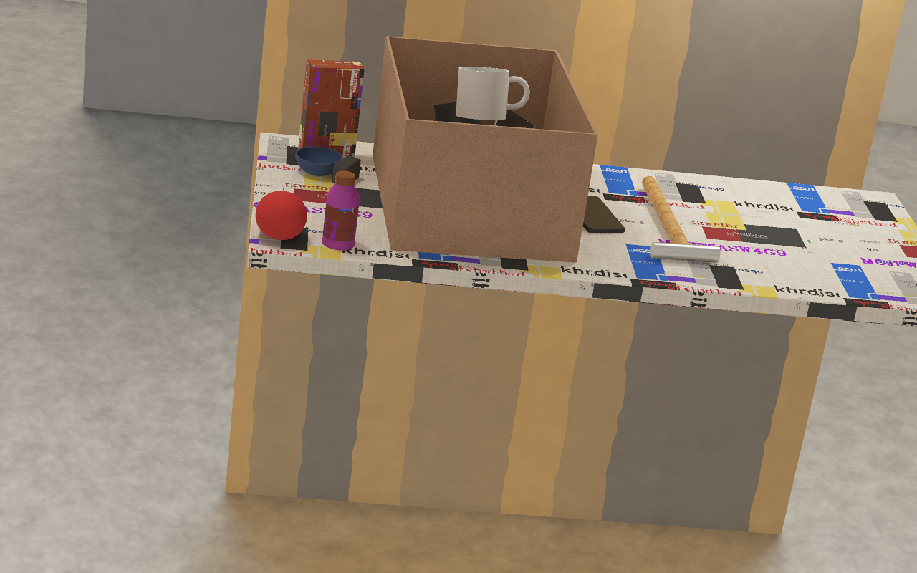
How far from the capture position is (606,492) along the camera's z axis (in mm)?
4029

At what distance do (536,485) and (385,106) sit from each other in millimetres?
1115

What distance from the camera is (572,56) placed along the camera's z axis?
11.829 feet

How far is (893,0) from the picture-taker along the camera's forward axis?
3.59 meters

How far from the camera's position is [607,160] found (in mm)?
3701

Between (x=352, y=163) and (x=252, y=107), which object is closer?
(x=352, y=163)

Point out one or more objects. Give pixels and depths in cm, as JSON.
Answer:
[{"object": "bottle", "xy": [341, 213], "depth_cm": 296.0}, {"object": "hammer", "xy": [675, 232], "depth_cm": 316.1}]

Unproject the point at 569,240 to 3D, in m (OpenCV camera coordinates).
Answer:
(0.177, -0.073, 3.039)

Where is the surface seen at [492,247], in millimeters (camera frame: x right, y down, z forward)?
(54, -62, 3030)

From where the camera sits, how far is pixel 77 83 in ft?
19.78

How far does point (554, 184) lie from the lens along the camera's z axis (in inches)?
117.86

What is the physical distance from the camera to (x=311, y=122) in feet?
10.72

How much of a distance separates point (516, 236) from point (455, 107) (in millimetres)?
309

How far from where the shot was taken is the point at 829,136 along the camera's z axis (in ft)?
12.16

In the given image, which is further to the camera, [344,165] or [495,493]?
[495,493]

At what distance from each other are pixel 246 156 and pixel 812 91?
7.817ft

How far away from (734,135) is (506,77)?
70.4 cm

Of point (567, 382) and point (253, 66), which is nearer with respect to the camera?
point (567, 382)
